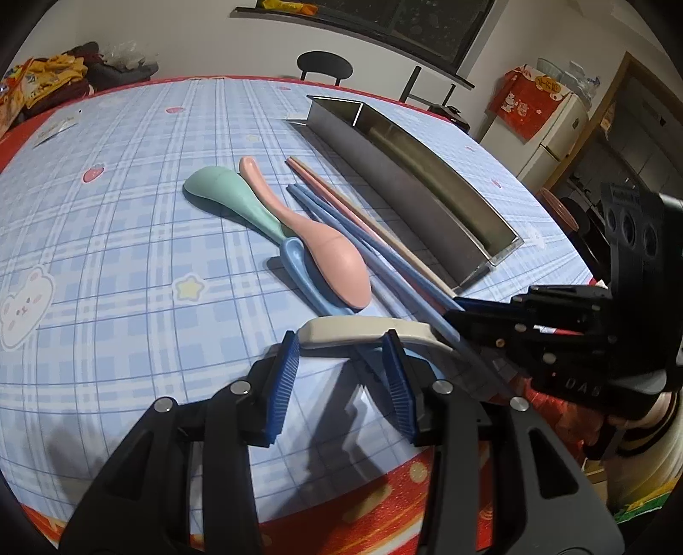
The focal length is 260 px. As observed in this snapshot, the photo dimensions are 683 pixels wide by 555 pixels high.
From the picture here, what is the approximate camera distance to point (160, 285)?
4.84 inches

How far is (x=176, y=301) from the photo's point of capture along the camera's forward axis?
122 mm

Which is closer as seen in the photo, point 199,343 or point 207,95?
point 199,343

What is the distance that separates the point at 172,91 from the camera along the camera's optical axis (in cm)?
28.8

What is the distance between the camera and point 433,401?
7.3 centimetres

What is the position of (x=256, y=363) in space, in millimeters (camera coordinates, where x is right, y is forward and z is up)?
(-33, 94, -34)

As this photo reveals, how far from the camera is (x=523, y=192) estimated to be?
1.642 ft

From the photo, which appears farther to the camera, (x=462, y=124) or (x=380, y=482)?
(x=462, y=124)

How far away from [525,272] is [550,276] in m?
0.082

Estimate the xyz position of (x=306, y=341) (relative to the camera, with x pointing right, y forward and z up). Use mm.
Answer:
(-17, 124, -32)

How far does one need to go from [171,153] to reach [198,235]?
0.401 feet

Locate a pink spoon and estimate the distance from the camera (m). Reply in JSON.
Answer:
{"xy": [337, 260], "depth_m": 0.148}

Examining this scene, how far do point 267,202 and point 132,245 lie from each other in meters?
0.101

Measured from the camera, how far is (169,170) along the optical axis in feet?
0.586

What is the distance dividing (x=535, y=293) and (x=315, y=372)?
0.521ft

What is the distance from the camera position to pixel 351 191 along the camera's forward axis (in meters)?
0.233

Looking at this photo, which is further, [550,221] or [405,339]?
[550,221]

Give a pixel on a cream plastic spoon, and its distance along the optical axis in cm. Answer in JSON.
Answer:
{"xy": [363, 331], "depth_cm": 12.7}

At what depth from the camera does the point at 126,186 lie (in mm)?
153

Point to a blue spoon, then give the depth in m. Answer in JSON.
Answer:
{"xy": [307, 278], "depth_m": 0.149}
